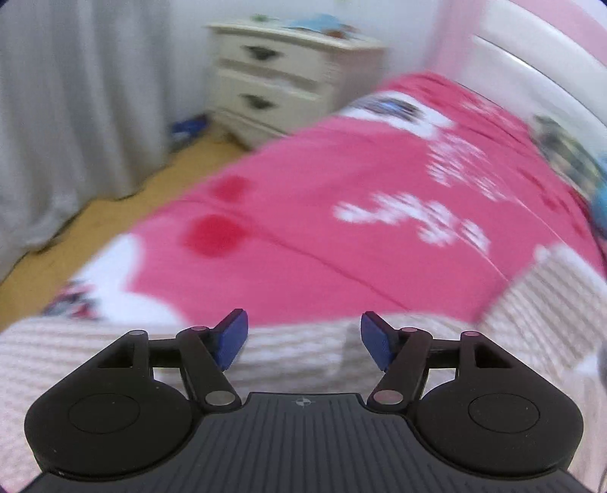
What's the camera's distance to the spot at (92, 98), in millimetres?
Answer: 595
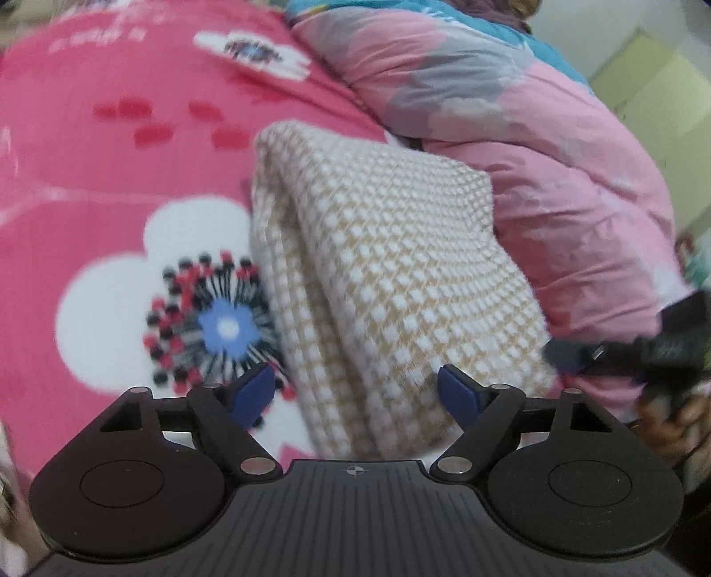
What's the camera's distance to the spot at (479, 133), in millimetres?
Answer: 410
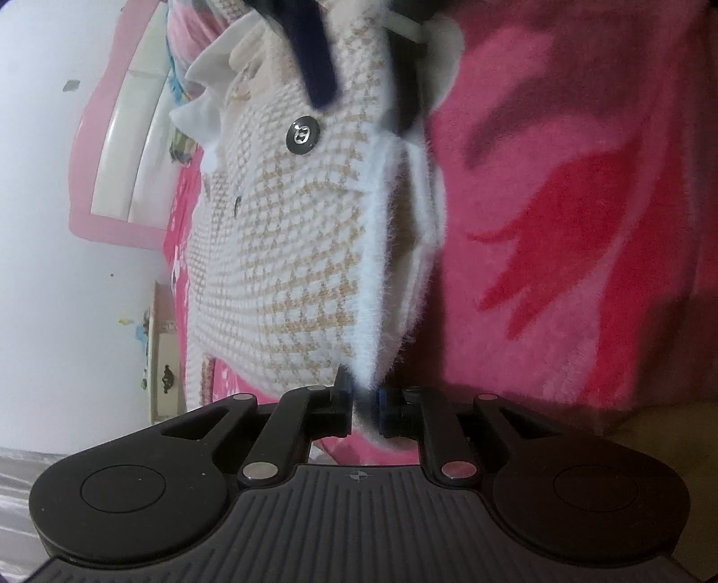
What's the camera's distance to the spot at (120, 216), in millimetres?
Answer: 1101
